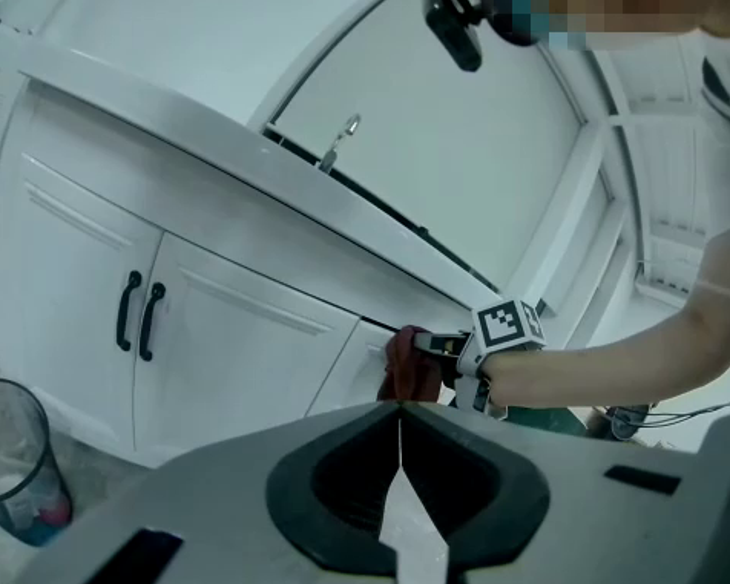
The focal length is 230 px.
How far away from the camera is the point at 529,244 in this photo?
1.306m

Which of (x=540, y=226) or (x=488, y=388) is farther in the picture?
(x=540, y=226)

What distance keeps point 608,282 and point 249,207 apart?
327.5 cm

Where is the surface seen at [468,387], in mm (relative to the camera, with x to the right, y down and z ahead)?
(137, 129, 279)

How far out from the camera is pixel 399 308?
0.378m

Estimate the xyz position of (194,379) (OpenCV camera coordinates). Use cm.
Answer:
(-26.3, 13.2, 30.5)

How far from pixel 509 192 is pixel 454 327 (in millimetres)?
1158

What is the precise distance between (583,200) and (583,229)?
22.58 inches

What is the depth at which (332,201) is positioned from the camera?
0.251 m

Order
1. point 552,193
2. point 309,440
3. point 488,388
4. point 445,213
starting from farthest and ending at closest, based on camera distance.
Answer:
point 552,193, point 445,213, point 488,388, point 309,440

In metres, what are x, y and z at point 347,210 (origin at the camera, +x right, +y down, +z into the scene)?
(-0.021, -0.094, 0.259)

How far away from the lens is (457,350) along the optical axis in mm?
298

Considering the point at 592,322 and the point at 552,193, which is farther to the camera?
the point at 592,322

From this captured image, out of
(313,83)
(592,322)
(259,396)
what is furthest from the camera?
(592,322)

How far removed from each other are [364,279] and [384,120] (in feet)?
2.752

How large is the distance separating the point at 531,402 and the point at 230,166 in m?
0.424

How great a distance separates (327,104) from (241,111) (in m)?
0.348

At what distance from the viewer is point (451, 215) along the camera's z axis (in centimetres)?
107.3

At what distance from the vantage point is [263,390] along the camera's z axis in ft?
1.139

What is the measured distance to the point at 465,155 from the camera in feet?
3.190

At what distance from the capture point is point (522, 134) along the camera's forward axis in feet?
3.322

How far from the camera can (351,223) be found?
0.874ft

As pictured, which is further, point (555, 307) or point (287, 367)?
point (555, 307)
